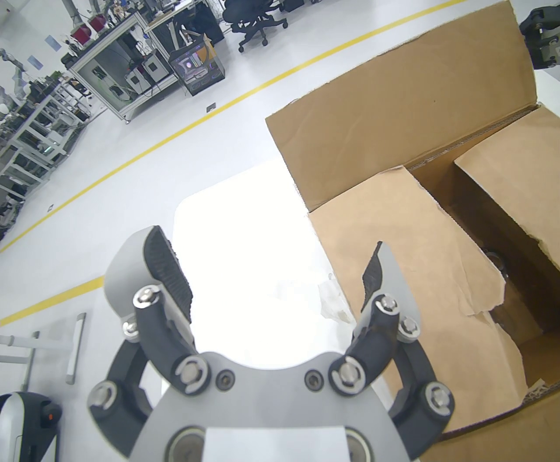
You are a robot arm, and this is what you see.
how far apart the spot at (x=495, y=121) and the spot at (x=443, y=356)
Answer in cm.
26 cm
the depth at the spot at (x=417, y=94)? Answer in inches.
8 in
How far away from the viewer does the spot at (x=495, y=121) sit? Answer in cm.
21 cm
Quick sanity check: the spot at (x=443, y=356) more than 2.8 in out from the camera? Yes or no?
yes
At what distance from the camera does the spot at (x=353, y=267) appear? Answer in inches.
8 in
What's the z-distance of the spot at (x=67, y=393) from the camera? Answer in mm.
1214 mm
